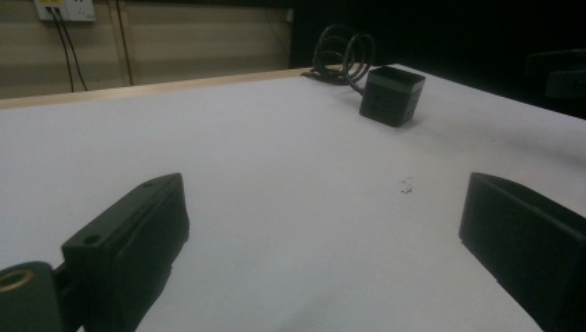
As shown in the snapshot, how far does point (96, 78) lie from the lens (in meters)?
1.243

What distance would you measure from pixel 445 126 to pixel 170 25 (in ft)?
4.395

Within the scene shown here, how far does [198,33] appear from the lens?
4.711 feet

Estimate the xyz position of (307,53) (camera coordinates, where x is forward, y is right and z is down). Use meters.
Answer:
(1.353, 0.065, -0.510)

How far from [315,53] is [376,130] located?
0.207 m

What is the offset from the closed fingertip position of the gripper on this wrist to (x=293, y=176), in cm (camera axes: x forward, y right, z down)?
(15.0, -0.9, 0.1)

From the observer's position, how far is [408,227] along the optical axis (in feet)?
0.735

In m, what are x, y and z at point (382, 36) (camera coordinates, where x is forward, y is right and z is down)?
(0.998, 0.297, -0.433)

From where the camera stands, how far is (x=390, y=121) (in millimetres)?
376

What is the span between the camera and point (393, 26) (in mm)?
955

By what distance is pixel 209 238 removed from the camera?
0.193m

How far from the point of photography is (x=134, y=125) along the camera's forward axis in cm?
30.6

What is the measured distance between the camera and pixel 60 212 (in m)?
0.196

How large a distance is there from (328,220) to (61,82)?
1380 millimetres

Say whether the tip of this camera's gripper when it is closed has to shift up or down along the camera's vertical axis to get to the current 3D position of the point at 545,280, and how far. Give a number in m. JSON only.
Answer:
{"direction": "down", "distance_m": 0.018}

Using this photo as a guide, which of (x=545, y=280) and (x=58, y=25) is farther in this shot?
(x=58, y=25)

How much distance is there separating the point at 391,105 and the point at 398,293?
0.816 feet

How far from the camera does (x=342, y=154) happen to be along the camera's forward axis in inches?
12.04

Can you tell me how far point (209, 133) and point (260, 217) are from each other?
0.441ft

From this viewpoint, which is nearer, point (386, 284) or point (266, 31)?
point (386, 284)

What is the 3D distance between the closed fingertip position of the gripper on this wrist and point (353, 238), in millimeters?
109

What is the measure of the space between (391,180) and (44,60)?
4.494ft

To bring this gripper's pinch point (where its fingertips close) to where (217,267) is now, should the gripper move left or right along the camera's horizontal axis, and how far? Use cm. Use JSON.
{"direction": "left", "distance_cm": 5.4}

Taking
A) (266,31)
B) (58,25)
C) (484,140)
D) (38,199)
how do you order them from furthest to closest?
(266,31) → (58,25) → (484,140) → (38,199)

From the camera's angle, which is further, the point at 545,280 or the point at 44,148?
the point at 44,148

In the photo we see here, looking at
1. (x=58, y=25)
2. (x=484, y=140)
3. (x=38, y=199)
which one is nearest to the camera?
(x=38, y=199)

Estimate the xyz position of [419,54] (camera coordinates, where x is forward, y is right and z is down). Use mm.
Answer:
(902, 381, -337)
